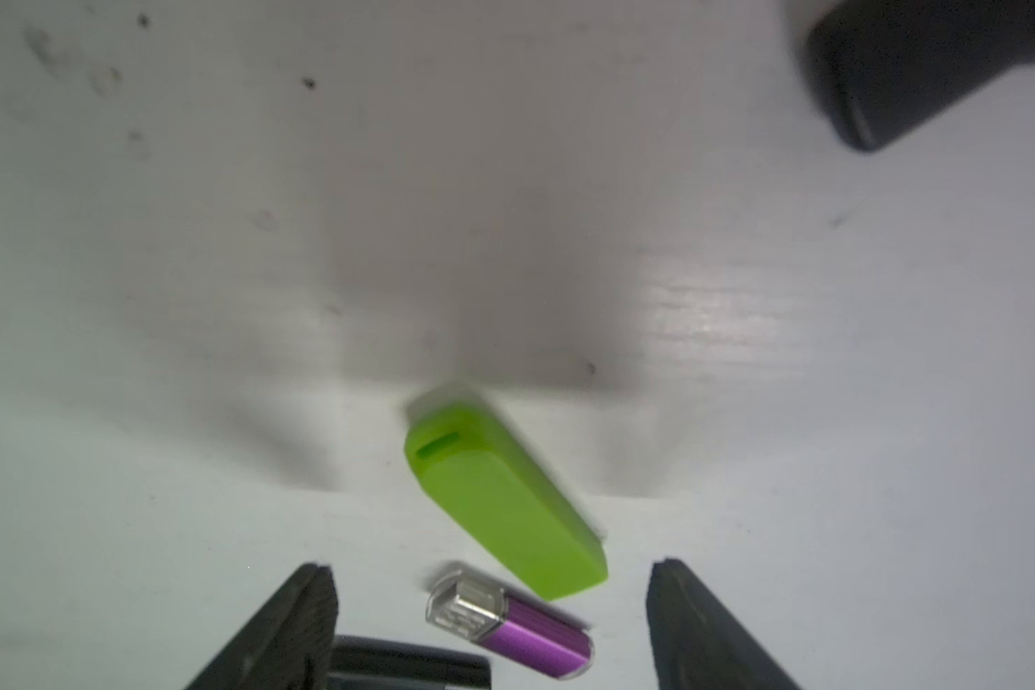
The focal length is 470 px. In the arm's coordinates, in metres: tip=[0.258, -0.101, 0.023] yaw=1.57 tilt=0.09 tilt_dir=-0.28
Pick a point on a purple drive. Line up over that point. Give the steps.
Purple drive: pixel (513, 630)
Going straight down, the gripper lands at: (498, 543)
Error right in the picture: about 0.004 m
Error up in the picture: about -0.039 m
Picture right, in the arm's axes = (cos(yaw), sin(yaw)) = (cos(1.57), sin(1.57)) = (0.001, 1.000)
Picture up, in the arm's axes = (-sin(yaw), cos(yaw)) = (-1.000, 0.001)
Move = error right * picture right + error up * picture up = 0.004 * (0.001, 1.000) + (-0.039) * (-1.000, 0.001) = (0.039, 0.004) m
Target = tip + move = (0.258, -0.101) + (0.039, 0.004) = (0.297, -0.097) m
Distance to move = sqrt(0.039^2 + 0.004^2) = 0.039 m
Lined up already (within 0.02 m)? 0.039 >= 0.02, so no
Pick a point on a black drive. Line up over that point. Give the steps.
Black drive: pixel (412, 676)
Going straight down, the gripper lands at: (498, 543)
Error right in the picture: about -0.026 m
Error up in the picture: about -0.070 m
Picture right, in the arm's axes = (cos(yaw), sin(yaw)) = (cos(1.57), sin(1.57)) = (0.001, 1.000)
Picture up, in the arm's axes = (-sin(yaw), cos(yaw)) = (-1.000, 0.001)
Move = error right * picture right + error up * picture up = -0.026 * (0.001, 1.000) + (-0.070) * (-1.000, 0.001) = (0.070, -0.026) m
Target = tip + move = (0.258, -0.101) + (0.070, -0.026) = (0.328, -0.127) m
Distance to move = sqrt(0.070^2 + (-0.026)^2) = 0.075 m
Lined up already (within 0.02 m)? 0.075 >= 0.02, so no
